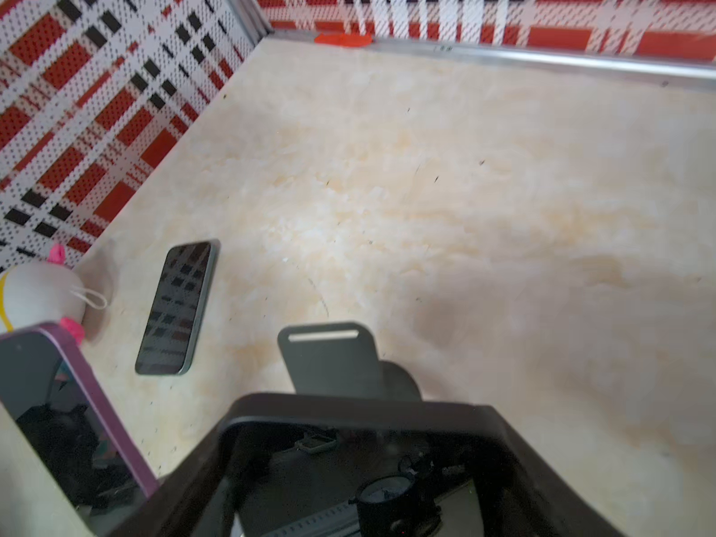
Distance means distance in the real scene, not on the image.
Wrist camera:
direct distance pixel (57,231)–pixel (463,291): 61.4 centimeters.
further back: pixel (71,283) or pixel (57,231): Pixel (57,231).
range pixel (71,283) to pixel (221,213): 19.8 centimeters.
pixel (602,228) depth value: 25.2 centimeters.
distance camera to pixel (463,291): 26.7 centimeters.
